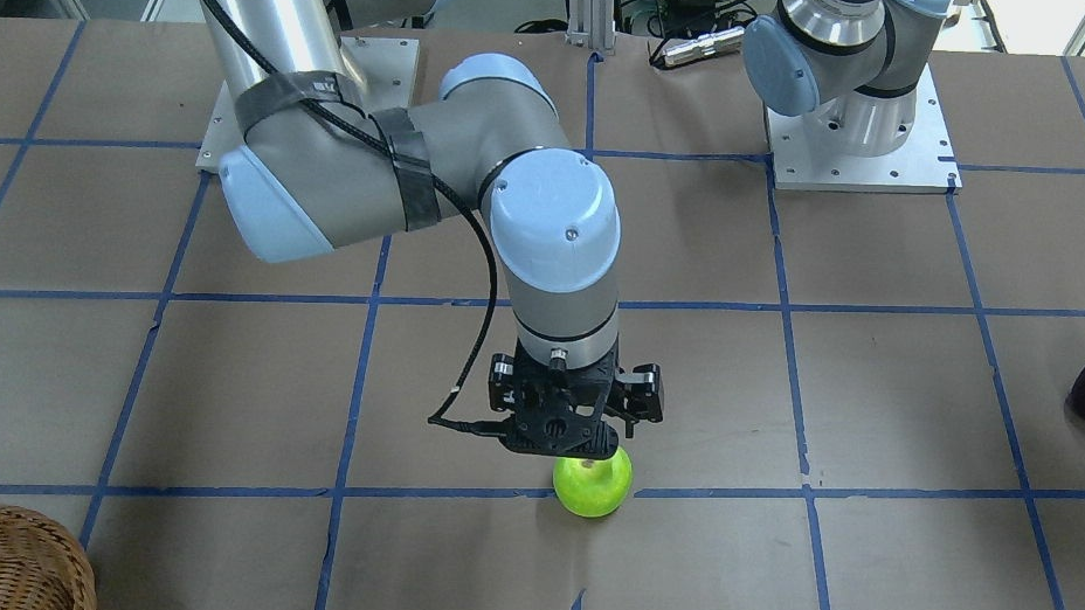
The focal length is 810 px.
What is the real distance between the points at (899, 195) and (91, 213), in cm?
102.2
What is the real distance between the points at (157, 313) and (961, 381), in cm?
93.3
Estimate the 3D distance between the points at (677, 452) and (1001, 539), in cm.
34.9
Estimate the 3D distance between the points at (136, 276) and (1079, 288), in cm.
114.5
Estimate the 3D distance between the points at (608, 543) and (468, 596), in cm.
14.6
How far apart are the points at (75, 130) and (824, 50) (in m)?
0.962
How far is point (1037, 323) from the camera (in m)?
0.987
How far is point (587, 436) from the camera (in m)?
0.587
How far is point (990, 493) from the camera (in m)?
0.874
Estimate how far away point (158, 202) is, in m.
1.020
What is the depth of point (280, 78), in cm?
50.8
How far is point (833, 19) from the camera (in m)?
0.846
